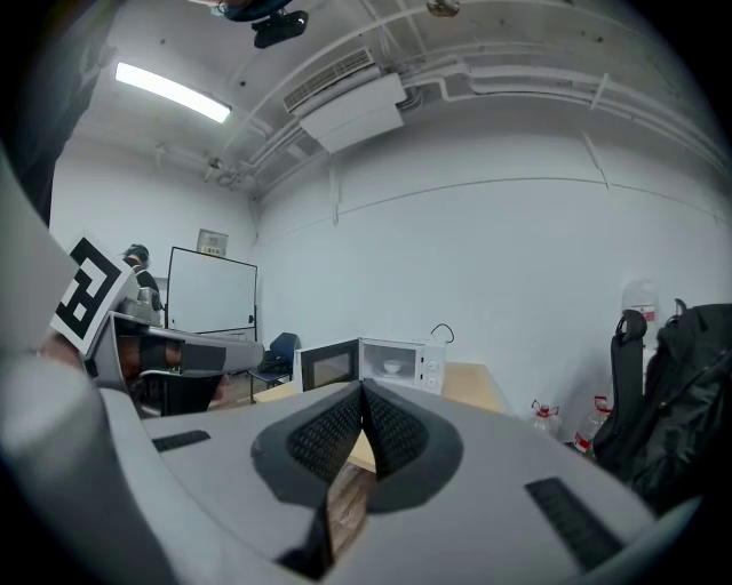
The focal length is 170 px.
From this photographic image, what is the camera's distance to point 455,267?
1.131m

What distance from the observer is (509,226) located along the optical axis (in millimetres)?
949

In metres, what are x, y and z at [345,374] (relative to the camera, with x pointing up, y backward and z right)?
(-0.381, -0.764, -0.094)

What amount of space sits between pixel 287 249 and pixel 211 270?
105.3 centimetres

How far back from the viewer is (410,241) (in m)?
1.307

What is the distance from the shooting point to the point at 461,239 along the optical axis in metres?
1.120

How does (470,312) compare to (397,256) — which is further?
(397,256)

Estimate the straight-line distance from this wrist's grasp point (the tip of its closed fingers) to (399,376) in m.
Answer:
0.785

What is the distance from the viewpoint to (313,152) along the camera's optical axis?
1.841 m

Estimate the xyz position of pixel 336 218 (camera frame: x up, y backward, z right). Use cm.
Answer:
(76.9, -168.9, -30.2)

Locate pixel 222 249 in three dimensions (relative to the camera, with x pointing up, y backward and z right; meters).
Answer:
(0.656, -2.123, -2.161)

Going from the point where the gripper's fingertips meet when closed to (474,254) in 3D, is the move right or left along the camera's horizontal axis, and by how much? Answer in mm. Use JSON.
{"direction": "right", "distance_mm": 758}

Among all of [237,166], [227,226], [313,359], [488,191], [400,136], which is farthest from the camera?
[227,226]

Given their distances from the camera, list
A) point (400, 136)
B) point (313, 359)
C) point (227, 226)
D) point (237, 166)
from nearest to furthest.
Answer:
point (313, 359), point (400, 136), point (237, 166), point (227, 226)

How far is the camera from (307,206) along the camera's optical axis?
1.956 meters

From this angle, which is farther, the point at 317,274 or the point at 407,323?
the point at 317,274

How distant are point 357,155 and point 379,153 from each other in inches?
11.27

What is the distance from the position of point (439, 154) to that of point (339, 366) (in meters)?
1.785

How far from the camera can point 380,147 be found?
1511mm

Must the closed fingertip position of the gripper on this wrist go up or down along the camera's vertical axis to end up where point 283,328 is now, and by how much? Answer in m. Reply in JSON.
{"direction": "down", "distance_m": 0.384}

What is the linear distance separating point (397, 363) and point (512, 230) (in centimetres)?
116.6

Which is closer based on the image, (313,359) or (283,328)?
(313,359)

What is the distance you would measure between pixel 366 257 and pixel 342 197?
78.2cm

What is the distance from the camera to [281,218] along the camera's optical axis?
2.206 meters

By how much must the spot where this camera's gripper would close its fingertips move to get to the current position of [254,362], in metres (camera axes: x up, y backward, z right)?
(0.001, -0.004, -0.076)

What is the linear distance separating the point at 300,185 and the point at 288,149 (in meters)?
0.511

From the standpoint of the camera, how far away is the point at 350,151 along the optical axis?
1709mm
